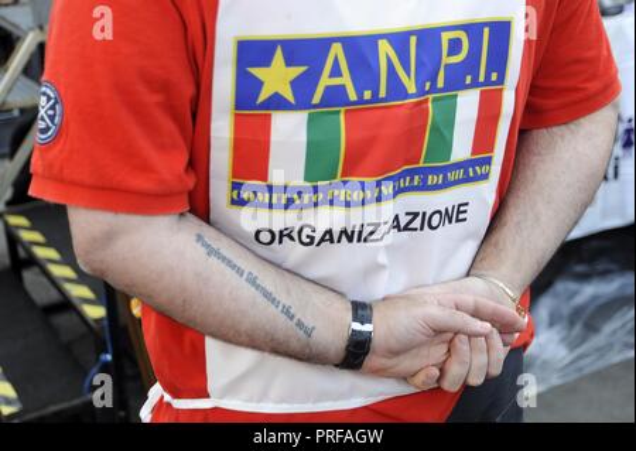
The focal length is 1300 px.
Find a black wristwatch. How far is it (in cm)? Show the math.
Pixel: (358, 335)
Opposite edges: (352, 368), (365, 303)
Size in the image = √((365 - 352)² + (368 - 303)²) = 66 px
Real size ≈ 6.3 cm
Depth = focal length · real size / size in the image = 1300 · 6.3 / 66 = 124.1 cm
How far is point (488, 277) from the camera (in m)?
1.337
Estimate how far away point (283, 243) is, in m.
1.217
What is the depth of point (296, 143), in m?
1.171
